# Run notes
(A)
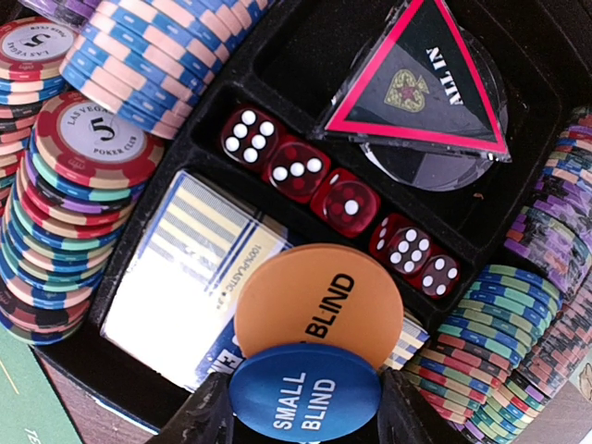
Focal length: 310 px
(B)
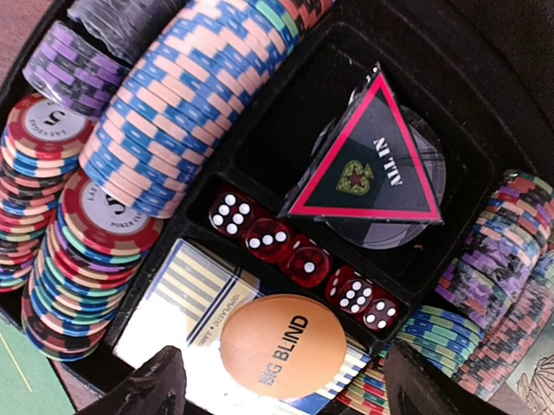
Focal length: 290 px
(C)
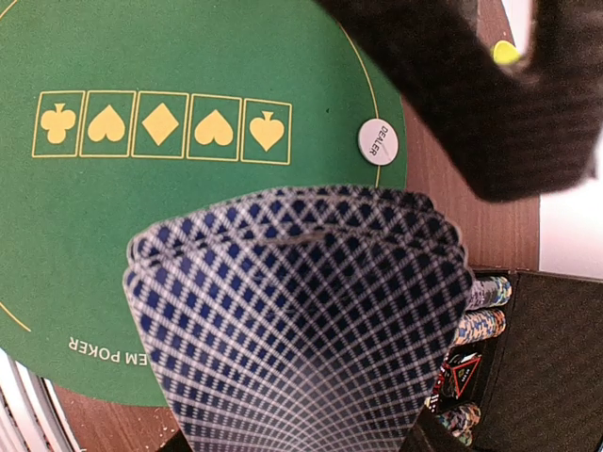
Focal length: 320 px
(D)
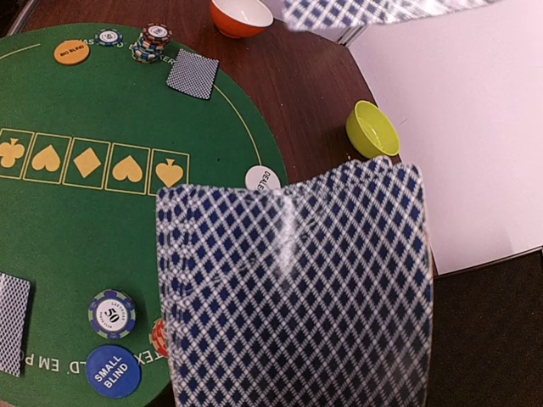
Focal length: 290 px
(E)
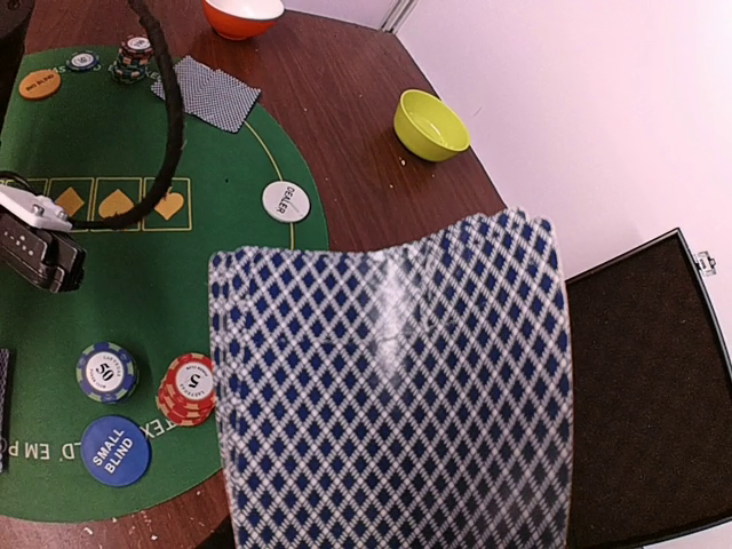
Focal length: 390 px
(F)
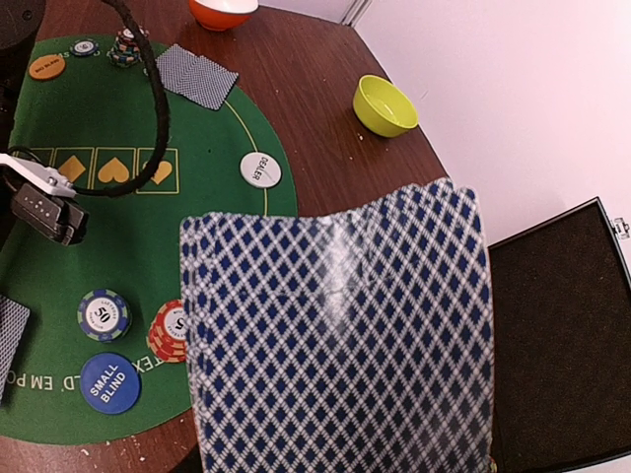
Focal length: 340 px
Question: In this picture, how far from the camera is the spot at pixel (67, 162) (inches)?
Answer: 10.2

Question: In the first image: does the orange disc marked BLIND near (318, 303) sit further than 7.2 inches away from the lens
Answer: no

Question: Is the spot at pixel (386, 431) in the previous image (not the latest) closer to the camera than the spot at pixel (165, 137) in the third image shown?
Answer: yes

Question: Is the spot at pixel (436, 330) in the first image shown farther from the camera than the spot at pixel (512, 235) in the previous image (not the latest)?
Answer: yes

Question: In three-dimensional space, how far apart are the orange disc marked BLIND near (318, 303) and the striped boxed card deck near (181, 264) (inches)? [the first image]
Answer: 1.5

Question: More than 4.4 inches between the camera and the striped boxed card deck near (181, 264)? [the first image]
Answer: no

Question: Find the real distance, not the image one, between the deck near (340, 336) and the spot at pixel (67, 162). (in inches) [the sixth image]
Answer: 13.0

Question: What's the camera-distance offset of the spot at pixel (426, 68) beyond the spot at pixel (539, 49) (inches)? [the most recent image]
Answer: 7.3

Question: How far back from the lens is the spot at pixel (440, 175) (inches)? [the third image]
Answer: 13.7

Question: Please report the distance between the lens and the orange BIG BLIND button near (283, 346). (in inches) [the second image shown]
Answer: 3.9

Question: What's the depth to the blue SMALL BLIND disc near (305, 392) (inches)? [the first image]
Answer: 3.3

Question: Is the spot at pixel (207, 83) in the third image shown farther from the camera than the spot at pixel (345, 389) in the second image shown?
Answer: yes

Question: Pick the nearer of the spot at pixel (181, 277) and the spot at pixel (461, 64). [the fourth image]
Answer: spot at pixel (181, 277)

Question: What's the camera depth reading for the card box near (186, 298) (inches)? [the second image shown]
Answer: 3.9

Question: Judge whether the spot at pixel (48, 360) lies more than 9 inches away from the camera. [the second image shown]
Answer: no

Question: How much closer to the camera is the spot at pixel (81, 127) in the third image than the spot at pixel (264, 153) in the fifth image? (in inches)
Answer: 6.9

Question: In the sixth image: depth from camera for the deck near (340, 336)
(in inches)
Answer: 2.5

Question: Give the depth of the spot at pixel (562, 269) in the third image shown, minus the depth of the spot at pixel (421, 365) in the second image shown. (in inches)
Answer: 14.0

